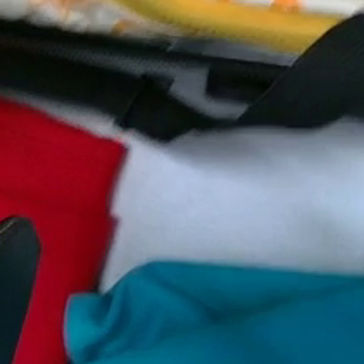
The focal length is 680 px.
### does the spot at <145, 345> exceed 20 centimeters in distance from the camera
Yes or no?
yes

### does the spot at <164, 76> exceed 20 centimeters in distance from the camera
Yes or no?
yes

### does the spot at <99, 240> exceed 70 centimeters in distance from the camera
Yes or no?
no

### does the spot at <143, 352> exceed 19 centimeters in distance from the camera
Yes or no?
yes

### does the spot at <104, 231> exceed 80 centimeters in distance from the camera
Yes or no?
no

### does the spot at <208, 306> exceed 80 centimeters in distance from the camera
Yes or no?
no

